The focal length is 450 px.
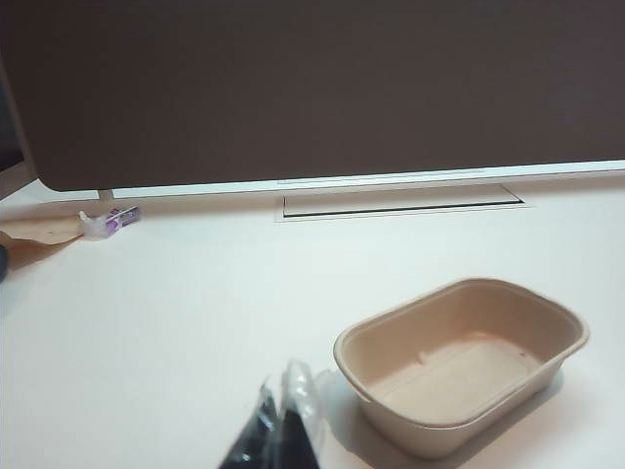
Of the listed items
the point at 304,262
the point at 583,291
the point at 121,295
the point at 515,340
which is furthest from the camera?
the point at 304,262

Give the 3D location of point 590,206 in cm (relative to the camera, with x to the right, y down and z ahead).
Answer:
(41.2, -4.2, 65.9)

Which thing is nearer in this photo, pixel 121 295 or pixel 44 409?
pixel 44 409

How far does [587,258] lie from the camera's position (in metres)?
0.52

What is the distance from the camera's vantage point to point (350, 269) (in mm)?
526

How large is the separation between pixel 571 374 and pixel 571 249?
23.7cm

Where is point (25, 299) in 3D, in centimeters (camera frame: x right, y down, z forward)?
(-31.9, 7.2, 50.5)

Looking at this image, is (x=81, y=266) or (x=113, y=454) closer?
(x=113, y=454)

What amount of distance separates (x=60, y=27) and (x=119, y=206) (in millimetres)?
281

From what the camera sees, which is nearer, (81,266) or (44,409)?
(44,409)

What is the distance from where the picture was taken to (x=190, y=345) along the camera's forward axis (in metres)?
0.41

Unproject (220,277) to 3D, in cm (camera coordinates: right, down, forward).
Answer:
(-10.8, 5.0, 52.6)

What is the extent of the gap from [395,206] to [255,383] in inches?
16.57

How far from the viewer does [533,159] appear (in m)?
0.79

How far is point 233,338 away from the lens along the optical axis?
417mm

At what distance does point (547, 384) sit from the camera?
335mm

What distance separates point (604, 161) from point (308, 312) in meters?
0.67

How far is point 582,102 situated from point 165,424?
0.78 meters

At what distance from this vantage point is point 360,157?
77.4 centimetres

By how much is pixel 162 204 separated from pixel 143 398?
1.557 feet

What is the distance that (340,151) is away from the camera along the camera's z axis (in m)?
0.77

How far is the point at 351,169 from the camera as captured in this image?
2.577 feet

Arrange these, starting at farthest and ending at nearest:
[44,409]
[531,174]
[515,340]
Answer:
[531,174] > [515,340] > [44,409]
